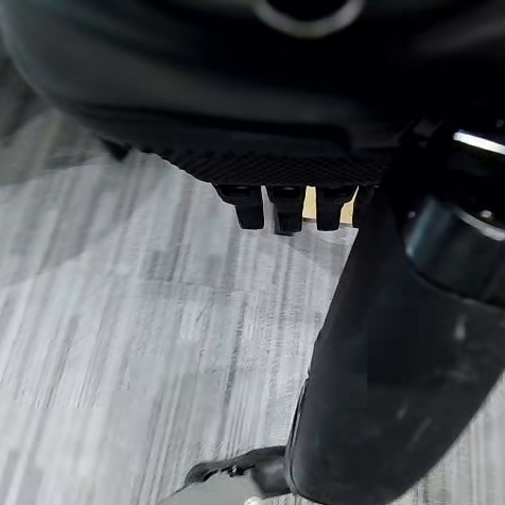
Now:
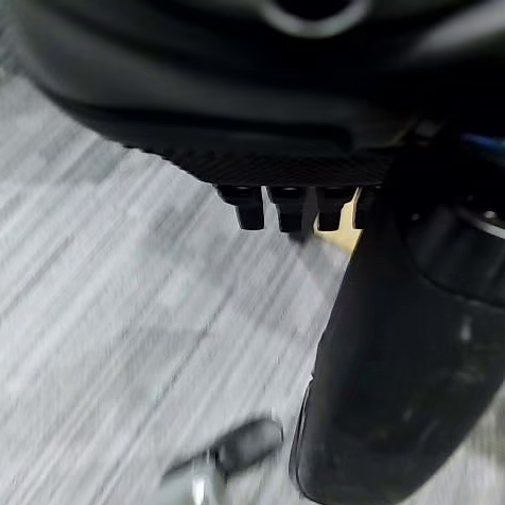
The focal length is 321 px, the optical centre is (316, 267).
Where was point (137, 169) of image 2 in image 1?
[99, 227]
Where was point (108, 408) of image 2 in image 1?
[177, 459]
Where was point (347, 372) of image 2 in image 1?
on the gripper
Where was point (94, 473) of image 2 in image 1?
out of view
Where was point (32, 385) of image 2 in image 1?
[95, 469]
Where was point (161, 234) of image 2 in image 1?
[152, 280]
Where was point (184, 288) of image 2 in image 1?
[196, 320]
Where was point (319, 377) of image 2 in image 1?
on the gripper
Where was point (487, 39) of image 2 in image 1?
on the gripper
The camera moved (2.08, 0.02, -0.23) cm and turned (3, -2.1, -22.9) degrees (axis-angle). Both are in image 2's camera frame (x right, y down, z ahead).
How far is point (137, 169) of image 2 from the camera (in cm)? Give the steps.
Match in image 1: (99, 227)
Lens distortion: small
Corrected for the turn = (99, 227) rotated by (-3, 2.1, 22.9) degrees = (146, 168)
Disparity in x = 146 - 137 = 9 px, too small to triangulate
Estimated depth: about 69.8 cm
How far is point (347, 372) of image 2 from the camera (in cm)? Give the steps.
Match in image 1: it moves with the camera, so can't triangulate
Estimated depth: about 6.2 cm
